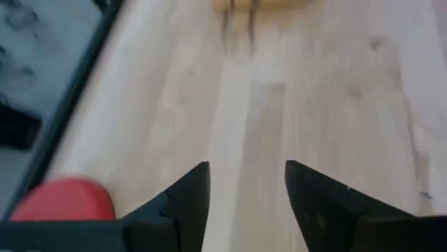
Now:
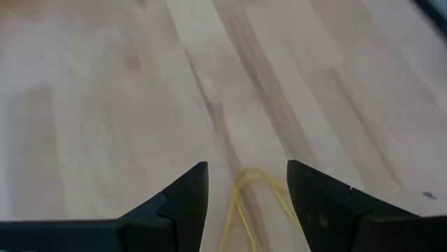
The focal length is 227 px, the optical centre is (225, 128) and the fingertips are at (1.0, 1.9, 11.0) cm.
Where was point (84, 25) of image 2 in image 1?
[320, 50]
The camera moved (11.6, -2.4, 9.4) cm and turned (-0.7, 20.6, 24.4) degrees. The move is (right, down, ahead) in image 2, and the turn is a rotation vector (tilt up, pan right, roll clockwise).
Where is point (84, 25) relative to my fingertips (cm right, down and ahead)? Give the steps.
Match in image 1: (320, 50)
Lens distortion: small
With the camera's turn undone = (320, 50) rotated by (0.7, -20.6, -24.4) degrees = (198, 37)
Shift in x = 198 - 84 = 114 px
Pixels from centre = 198 - 225 = -27 px
Depth = (focal length * move right - pixels from centre * move ahead) / shift = (227 * 11.6 - (-27) * 9.4) / 114 = (2633.2 - (-253.8)) / 114 = 2887 / 114 = 25.3 cm
Right of the camera: about -16.0 cm
Down from the camera: about -11.6 cm
Offset = (right, down, depth) - fingertips = (-16.0, -11.6, 25.3) - (1.0, 1.9, 11.0) = (-17.0, -13.5, 14.3) cm
Between the fingers? no
